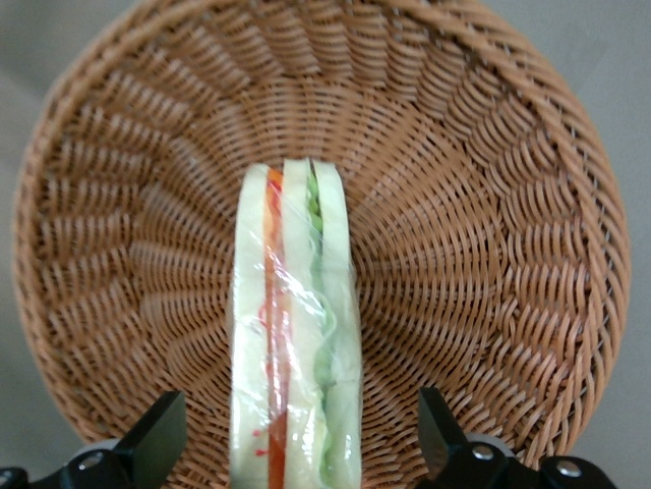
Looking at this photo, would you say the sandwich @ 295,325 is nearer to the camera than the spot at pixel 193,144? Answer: yep
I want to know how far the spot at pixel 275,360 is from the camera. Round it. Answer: 15 centimeters
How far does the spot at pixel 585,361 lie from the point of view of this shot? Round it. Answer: 18 centimeters
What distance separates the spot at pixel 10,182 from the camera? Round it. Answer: 25 centimeters
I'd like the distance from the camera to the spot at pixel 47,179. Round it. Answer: 19 centimeters
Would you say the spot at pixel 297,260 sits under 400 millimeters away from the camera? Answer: yep
